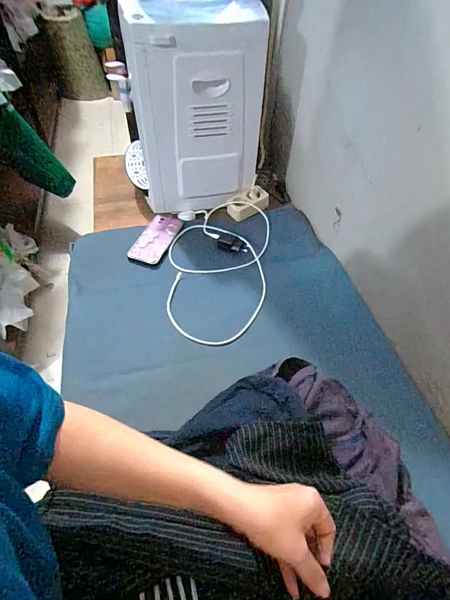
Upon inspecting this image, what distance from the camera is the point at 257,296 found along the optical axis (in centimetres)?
76.1

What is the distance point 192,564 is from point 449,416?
1.404ft

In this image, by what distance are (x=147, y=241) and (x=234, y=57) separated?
43.8cm

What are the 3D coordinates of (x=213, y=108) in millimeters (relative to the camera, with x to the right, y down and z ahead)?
(-25, -420, 766)

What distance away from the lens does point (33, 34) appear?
203.1cm

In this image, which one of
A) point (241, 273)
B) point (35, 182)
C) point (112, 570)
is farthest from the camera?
point (35, 182)

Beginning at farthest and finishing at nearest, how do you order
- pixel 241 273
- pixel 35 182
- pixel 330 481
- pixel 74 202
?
1. pixel 74 202
2. pixel 35 182
3. pixel 241 273
4. pixel 330 481

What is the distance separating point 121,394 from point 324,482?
34.7 cm

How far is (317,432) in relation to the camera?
0.49 meters

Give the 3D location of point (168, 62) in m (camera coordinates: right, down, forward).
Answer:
(-0.114, -0.479, 0.706)

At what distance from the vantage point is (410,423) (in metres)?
0.54

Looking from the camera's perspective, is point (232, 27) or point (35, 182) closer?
point (232, 27)

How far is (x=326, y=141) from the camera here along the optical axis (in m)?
1.03

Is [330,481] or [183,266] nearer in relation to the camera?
[330,481]

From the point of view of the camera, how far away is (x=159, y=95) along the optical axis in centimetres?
82.6

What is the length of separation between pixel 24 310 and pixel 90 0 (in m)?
1.96

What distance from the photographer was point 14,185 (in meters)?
1.75

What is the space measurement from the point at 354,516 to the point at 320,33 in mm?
944

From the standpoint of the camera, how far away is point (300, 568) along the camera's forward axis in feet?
1.09

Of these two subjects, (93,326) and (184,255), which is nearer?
(93,326)

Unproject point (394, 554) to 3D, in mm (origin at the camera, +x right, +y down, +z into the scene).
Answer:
(195, 293, 402)

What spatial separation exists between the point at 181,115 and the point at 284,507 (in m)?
0.80

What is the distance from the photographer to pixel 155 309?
707 millimetres
